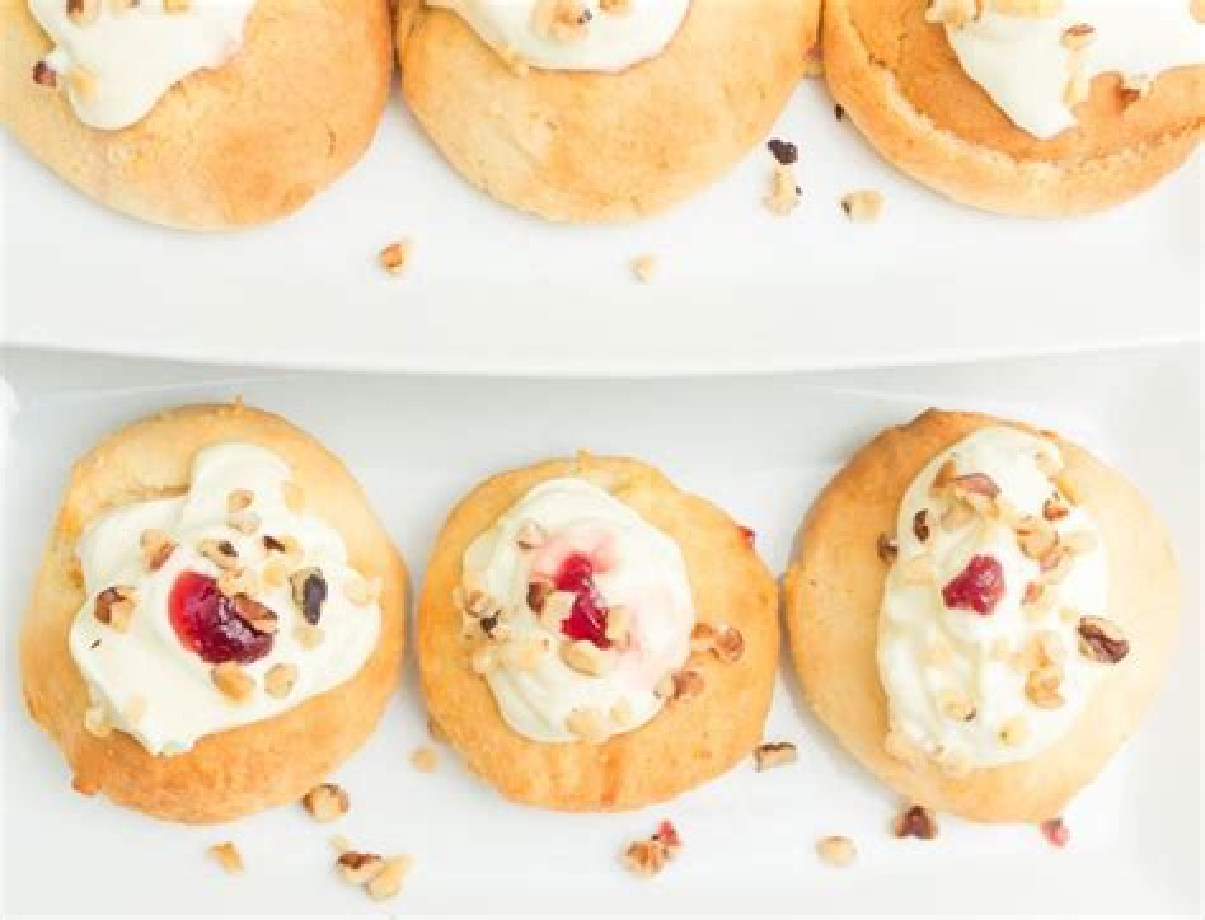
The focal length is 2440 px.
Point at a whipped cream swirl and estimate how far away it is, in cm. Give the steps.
Location: (990, 603)
Endpoints: (967, 768), (1010, 428)
Apparent size = sqrt((1010 - 967)^2 + (768 - 428)^2) = 343 px
True size: about 6.1 cm
Distance from the camera = focal length * true size / apparent size = 2440 * 6.1 / 343 = 43.4 cm
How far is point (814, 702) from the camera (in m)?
0.453
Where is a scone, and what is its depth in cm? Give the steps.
Location: (209, 618)
Endpoints: (169, 817), (255, 410)
Apparent size = sqrt((255 - 169)^2 + (817 - 410)^2) = 416 px
True size: about 7.4 cm
Distance from the camera = focal length * true size / apparent size = 2440 * 7.4 / 416 = 43.4 cm
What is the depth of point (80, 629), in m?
0.428
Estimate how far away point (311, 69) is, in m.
0.411
